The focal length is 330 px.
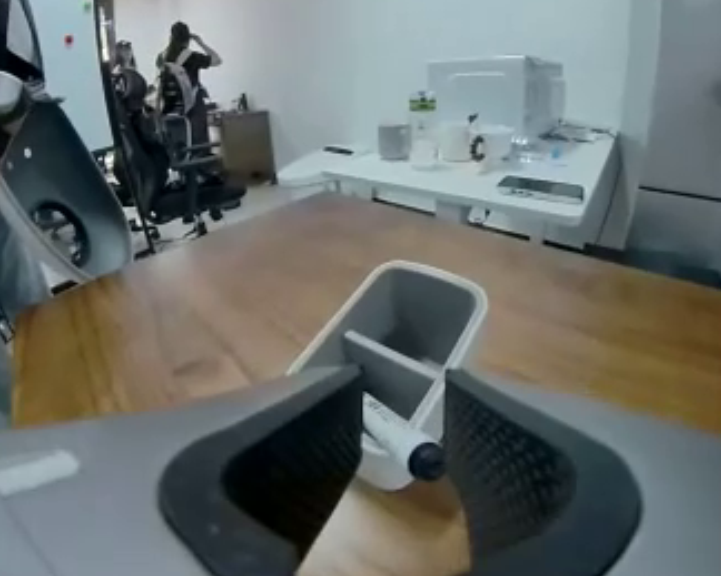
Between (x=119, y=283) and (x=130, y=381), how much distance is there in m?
0.222

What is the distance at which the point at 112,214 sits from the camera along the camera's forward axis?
0.775m

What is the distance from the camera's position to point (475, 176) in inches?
25.40

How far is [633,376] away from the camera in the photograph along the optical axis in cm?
24.3

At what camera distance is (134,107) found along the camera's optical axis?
1461 millimetres

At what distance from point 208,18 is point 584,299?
15.106 ft

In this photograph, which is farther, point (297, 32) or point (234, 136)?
point (234, 136)

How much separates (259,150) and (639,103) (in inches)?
121.64

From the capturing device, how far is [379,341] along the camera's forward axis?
28.9 centimetres

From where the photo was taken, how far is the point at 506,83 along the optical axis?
681 millimetres

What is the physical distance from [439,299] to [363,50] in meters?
2.179

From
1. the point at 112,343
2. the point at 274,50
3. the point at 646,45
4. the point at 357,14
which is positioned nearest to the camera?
the point at 112,343

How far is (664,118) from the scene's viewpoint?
1.922ft

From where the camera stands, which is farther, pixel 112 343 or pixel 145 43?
pixel 145 43

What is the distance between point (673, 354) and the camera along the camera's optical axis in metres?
0.247

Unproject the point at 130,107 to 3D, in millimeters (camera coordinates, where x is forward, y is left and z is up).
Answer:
(1449, 1256, 871)

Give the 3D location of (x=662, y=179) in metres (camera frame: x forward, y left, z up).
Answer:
(0.672, -0.830, 0.259)

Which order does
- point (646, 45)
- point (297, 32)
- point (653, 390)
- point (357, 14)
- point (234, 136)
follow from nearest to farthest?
point (653, 390)
point (646, 45)
point (357, 14)
point (297, 32)
point (234, 136)

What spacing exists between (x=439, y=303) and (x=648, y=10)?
1104 millimetres

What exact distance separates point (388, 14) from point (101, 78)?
1569mm

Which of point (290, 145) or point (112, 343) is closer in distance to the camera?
point (112, 343)

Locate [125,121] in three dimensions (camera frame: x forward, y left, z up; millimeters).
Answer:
(1449, 1261, 793)

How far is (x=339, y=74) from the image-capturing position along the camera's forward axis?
2.058 meters
